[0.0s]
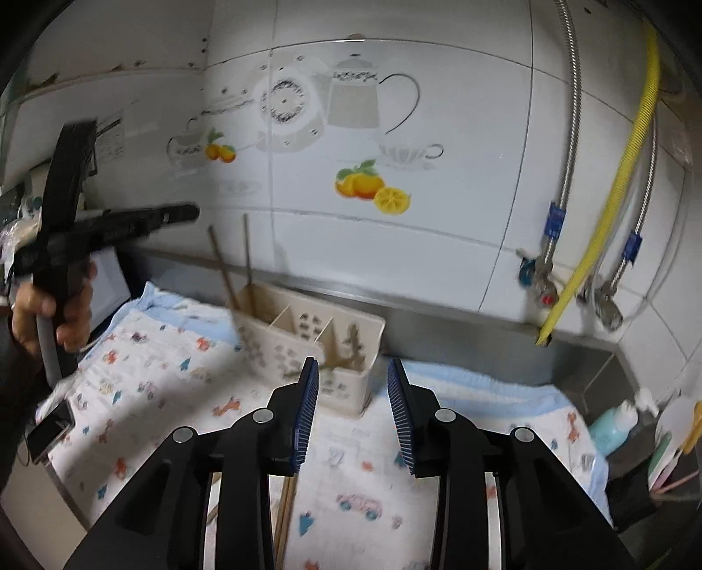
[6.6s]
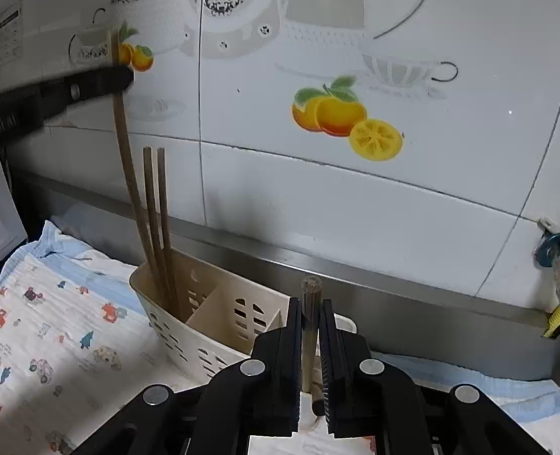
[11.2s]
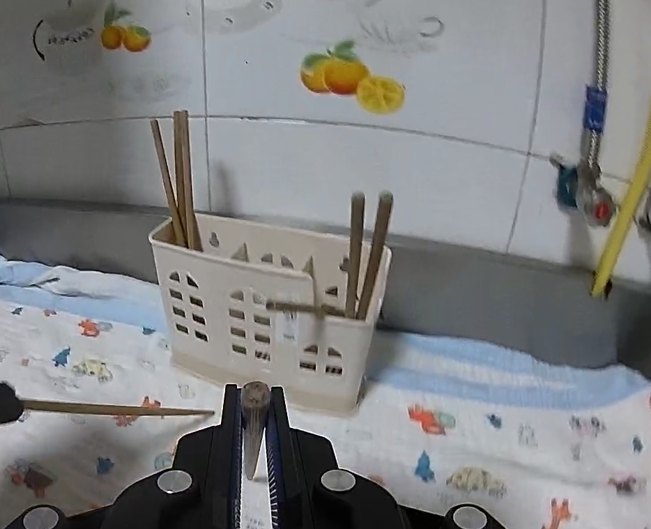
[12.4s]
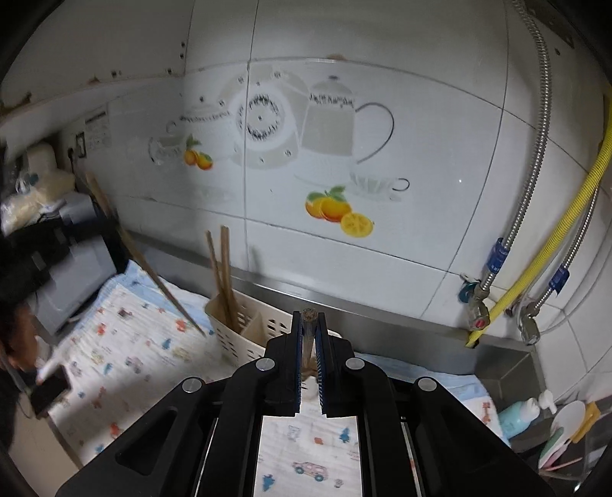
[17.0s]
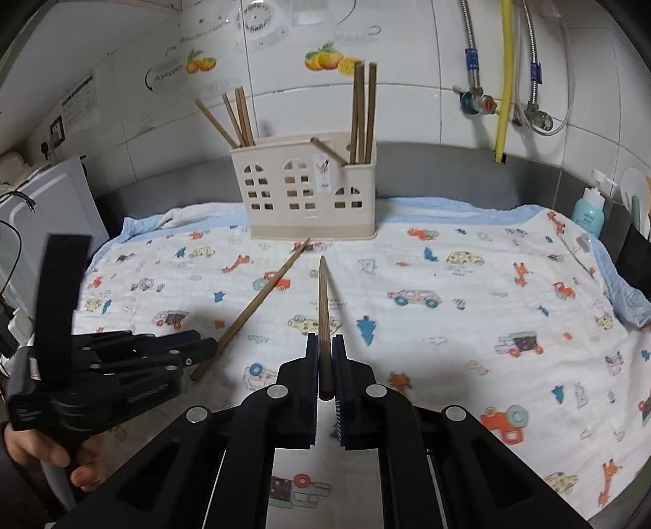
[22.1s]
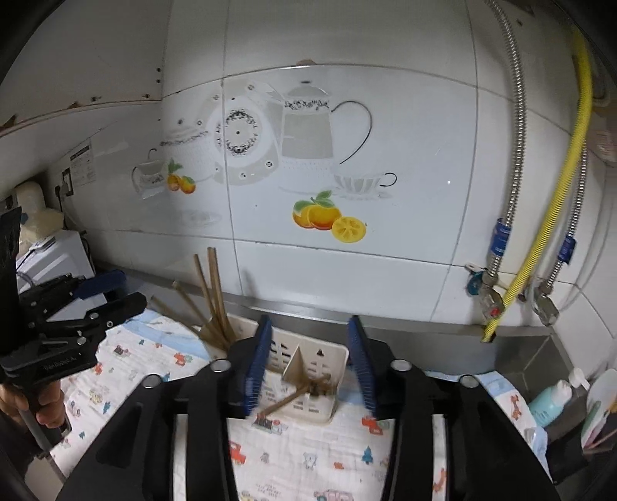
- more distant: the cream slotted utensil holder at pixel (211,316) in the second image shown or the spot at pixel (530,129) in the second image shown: the cream slotted utensil holder at pixel (211,316) in the second image shown
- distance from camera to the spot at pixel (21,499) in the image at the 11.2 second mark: 24cm
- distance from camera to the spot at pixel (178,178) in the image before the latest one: 45cm
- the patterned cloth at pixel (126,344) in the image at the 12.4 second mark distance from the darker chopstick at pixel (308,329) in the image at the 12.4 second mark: 48cm
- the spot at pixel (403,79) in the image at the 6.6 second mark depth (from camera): 21cm
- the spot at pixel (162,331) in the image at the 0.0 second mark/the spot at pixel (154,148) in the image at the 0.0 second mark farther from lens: the spot at pixel (162,331) in the image at the 0.0 second mark
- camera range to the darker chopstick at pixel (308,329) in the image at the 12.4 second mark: 11cm
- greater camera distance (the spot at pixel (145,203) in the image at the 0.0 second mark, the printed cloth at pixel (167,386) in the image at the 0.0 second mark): the spot at pixel (145,203) in the image at the 0.0 second mark
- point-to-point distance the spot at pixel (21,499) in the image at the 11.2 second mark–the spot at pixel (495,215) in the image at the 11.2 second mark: 51cm
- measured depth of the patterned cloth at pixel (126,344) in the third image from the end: 37cm
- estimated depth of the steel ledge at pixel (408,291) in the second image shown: 30cm
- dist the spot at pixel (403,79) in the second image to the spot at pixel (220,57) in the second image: 16cm
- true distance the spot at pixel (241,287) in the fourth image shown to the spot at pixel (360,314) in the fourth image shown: 22cm
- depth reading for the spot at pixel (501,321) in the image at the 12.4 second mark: 32cm
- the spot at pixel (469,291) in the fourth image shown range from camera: 30cm
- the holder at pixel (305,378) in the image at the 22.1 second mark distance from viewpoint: 30cm
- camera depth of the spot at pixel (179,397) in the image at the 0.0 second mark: 35cm
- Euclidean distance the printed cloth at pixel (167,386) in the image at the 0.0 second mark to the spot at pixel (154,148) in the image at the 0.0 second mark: 44cm
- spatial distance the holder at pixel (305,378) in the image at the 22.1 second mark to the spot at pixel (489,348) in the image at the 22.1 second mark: 34cm
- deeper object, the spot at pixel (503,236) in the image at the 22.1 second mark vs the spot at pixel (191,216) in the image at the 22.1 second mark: the spot at pixel (191,216) in the image at the 22.1 second mark
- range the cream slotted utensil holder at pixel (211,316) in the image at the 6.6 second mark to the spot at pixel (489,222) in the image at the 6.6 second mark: 28cm
